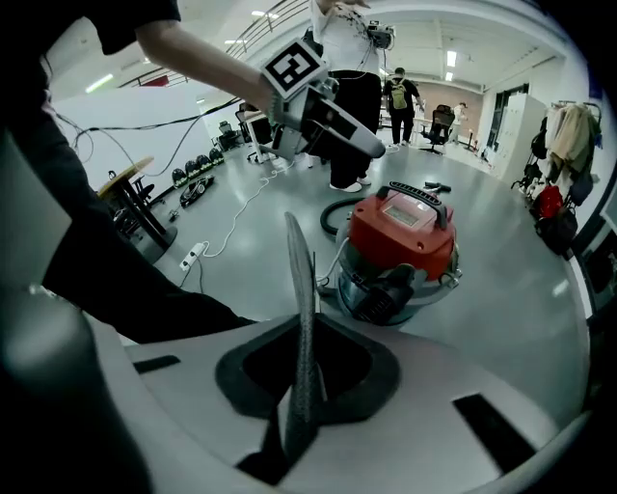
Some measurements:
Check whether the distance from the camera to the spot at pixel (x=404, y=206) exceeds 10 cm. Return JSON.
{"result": true}
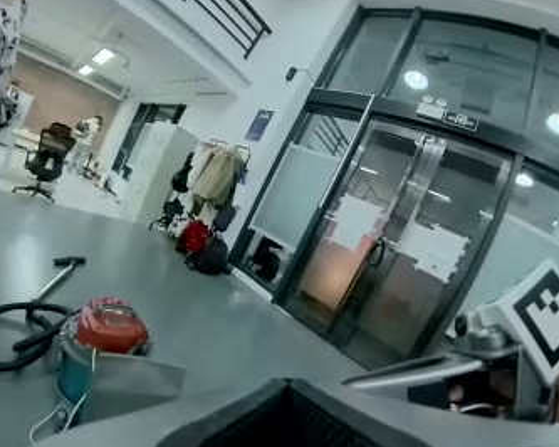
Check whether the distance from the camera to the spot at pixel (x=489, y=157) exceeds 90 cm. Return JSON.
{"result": true}
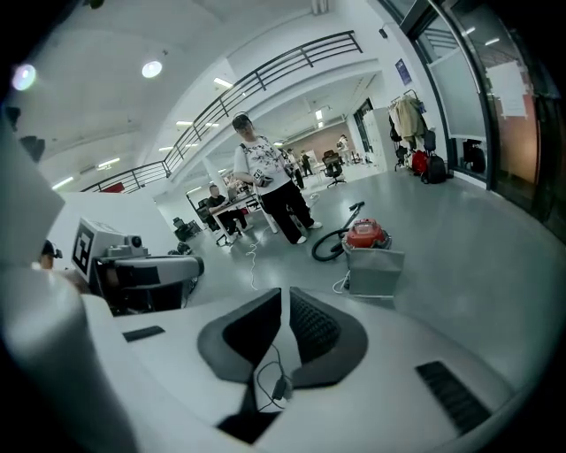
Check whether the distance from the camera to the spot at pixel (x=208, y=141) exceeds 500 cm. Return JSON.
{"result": false}
